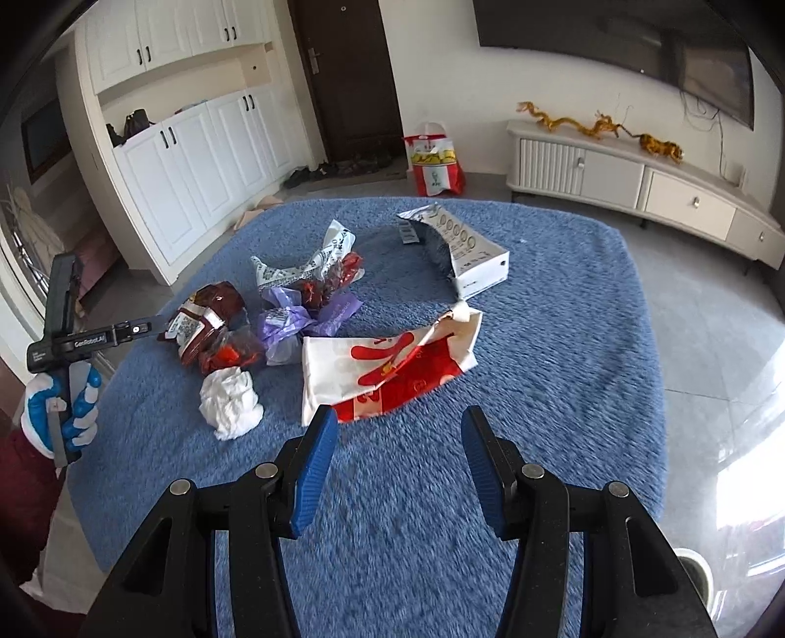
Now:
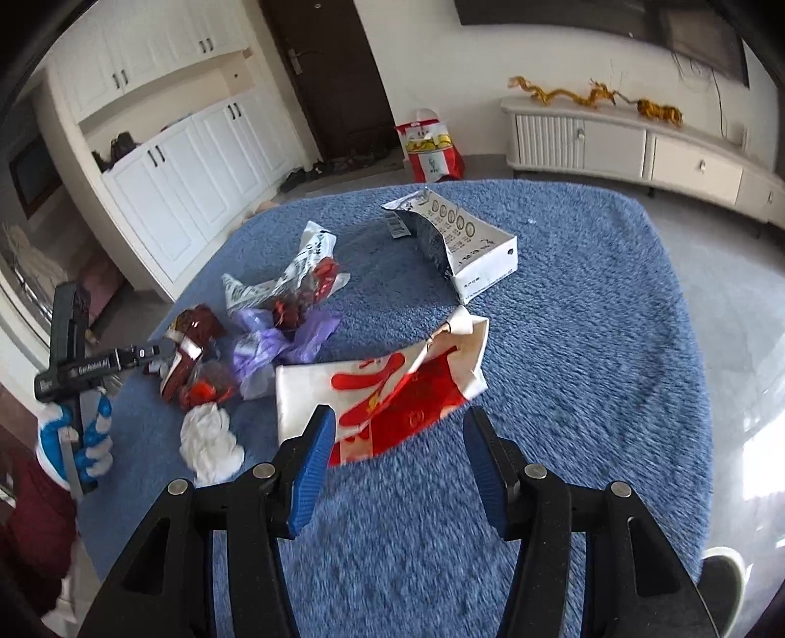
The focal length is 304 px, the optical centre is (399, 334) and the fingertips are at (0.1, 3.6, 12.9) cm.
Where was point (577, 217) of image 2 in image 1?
[563, 241]
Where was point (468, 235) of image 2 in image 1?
[469, 247]
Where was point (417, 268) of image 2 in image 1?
[423, 271]
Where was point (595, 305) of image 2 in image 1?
[569, 312]
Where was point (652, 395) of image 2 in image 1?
[611, 384]
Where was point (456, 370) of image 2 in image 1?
[453, 350]
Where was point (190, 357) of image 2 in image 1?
[212, 327]
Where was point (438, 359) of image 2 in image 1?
[438, 342]
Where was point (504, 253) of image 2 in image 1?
[497, 264]
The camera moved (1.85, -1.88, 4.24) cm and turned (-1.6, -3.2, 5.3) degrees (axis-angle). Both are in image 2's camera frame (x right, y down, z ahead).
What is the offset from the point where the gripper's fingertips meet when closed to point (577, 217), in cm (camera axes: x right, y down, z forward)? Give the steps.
Same point in image 1: (563, 241)
Lens distortion: too large to triangulate
Depth by eye: about 23.7 cm
Right of the camera: about 17.0 cm
Down from the camera: about -11.1 cm
Offset = (right, down, depth) - fingertips = (17.0, -11.1, 23.7) - (0.1, 3.6, 12.9) = (16.9, -14.7, 10.8) cm
Would the fingertips close on that exact spot? no
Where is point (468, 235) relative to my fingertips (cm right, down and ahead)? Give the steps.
Same point in image 1: (469, 247)
Lens distortion: small
With the camera's turn undone = (469, 247) rotated by (1.6, 3.2, -5.3) degrees = (479, 229)
Parallax in x = 479 - 468 = 11 px
Pixels from centre = 479 - 399 = 80 px
Depth = (focal length * move right - pixels from centre * move ahead) / parallax = (304 * 1.85 - 80 * 4.24) / 11 = (562.4 - 339.2) / 11 = 223.2 / 11 = 20.3 cm
Right of the camera: about 4.9 cm
Down from the camera: about -7.0 cm
Offset = (right, down, depth) - fingertips = (4.9, -7.0, 20.3) - (0.1, 3.6, 12.9) = (4.8, -10.6, 7.4) cm
Would the fingertips close on that exact spot? no
